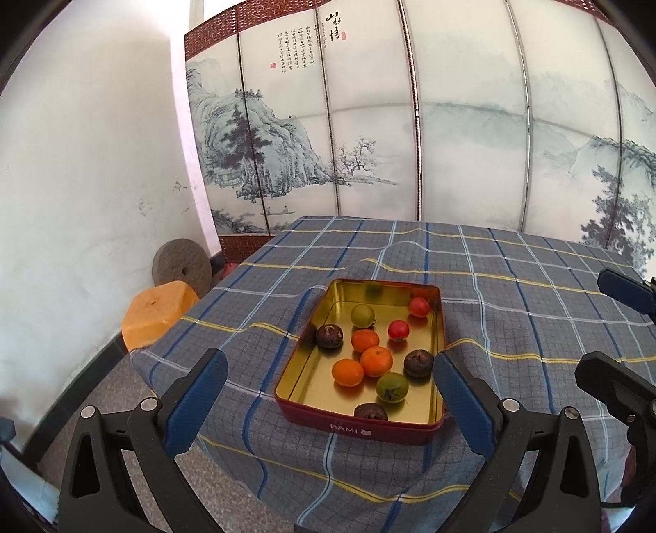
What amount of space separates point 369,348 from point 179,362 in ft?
0.974

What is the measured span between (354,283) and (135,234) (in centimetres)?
150.3

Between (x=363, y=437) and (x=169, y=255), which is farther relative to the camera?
(x=169, y=255)

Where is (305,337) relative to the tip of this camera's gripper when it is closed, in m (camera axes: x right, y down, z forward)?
(-0.031, 0.043, 0.191)

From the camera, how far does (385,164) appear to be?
3.417 feet

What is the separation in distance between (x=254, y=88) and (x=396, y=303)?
1.420 m

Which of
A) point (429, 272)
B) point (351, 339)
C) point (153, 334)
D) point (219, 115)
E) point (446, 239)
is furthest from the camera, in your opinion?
point (219, 115)

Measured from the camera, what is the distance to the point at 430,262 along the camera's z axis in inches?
20.66

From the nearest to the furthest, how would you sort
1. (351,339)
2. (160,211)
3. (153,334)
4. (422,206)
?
1. (351,339)
2. (153,334)
3. (422,206)
4. (160,211)

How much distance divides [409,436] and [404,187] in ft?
3.381

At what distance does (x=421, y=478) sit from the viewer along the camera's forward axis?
16.4 cm

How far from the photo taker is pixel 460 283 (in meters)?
0.445

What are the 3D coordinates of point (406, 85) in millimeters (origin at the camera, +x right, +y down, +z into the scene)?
(313, -777, 766)

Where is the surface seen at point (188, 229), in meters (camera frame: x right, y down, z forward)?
(-1.025, -0.349, 1.613)

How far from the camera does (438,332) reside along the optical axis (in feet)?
1.066

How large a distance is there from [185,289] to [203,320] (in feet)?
1.743

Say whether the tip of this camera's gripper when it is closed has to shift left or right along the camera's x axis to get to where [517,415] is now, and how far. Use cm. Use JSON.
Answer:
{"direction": "right", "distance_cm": 6.2}

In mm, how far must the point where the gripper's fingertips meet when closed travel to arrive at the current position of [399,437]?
163

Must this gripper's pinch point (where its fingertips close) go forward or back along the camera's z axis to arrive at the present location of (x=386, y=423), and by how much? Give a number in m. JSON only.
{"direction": "forward", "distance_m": 0.070}

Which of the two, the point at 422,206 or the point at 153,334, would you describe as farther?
the point at 422,206

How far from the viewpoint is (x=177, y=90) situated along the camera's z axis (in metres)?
1.154

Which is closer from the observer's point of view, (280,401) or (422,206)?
(280,401)

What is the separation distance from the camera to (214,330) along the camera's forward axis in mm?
407

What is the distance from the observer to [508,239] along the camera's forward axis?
1.945 ft

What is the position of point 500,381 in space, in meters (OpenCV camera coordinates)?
(0.222, 0.134, 0.251)

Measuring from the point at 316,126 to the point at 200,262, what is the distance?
1188mm

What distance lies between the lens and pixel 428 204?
1.000 meters
